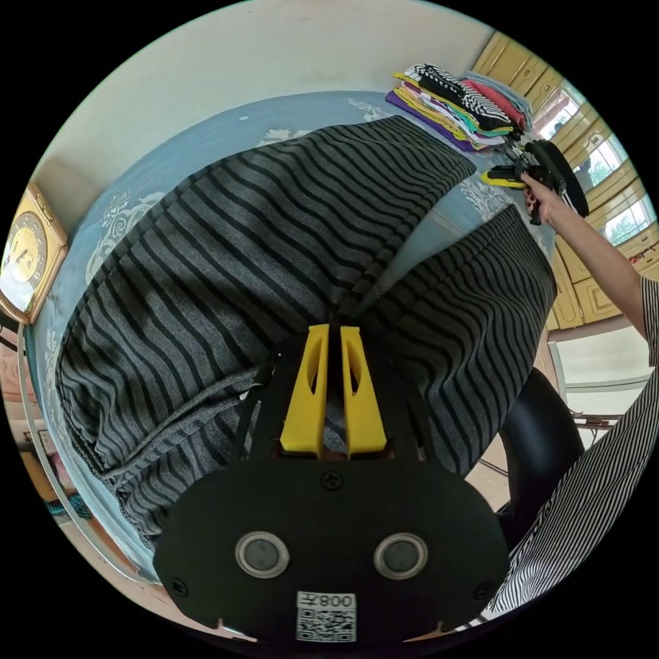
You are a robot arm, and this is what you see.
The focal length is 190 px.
- Depth comparison between the spot at pixel column 205, row 456 and the spot at pixel column 365, row 164: which is farther? Reply in plain English.
- Comparing the spot at pixel column 205, row 456 with the spot at pixel column 365, row 164, the object at greater depth is the spot at pixel column 365, row 164.
- the depth at the spot at pixel column 255, row 289? Reply in plain English.
- Measured from the camera, the spot at pixel column 255, row 289 is 0.234 m away.
- i need the depth for the spot at pixel column 490, row 407
Reply in plain English.
- Seen from the camera, the spot at pixel column 490, row 407 lies at a depth of 0.254 m.
- Tell me the distance between the camera and the spot at pixel column 341, row 309. Reply in plain English.
- The distance between the lens and the spot at pixel column 341, row 309 is 0.243 m.
